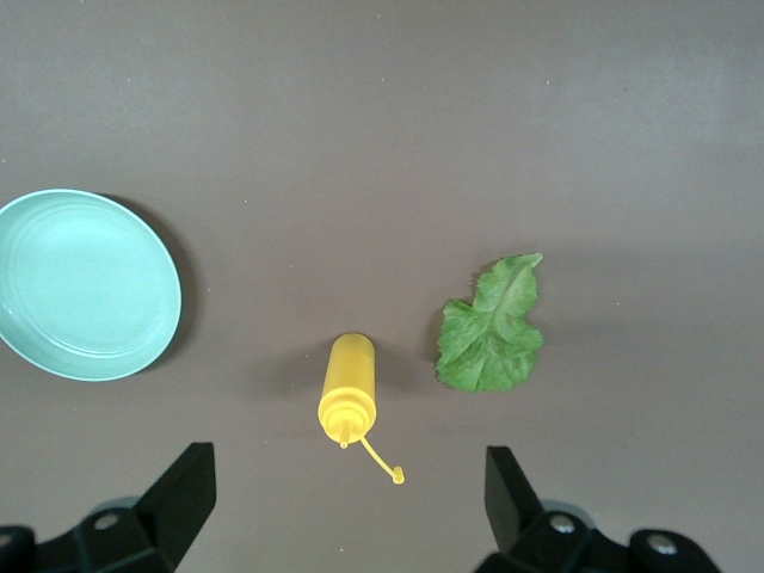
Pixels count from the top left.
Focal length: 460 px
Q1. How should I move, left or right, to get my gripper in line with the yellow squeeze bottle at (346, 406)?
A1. left

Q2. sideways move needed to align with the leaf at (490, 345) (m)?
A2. right: 0.128

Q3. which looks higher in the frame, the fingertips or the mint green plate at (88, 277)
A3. The mint green plate at (88, 277).

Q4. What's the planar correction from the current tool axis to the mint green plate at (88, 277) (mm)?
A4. left: 292; up: 35

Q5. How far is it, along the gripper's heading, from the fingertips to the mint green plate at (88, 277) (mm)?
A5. 319

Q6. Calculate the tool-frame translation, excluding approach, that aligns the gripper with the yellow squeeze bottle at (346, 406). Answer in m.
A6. left: 0.018; down: 0.057

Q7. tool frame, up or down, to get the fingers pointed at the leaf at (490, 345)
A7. down

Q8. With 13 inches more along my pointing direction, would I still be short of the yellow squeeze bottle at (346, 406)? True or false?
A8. False.

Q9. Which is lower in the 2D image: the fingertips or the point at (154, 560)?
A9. The point at (154, 560).

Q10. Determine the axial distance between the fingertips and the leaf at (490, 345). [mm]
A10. 335

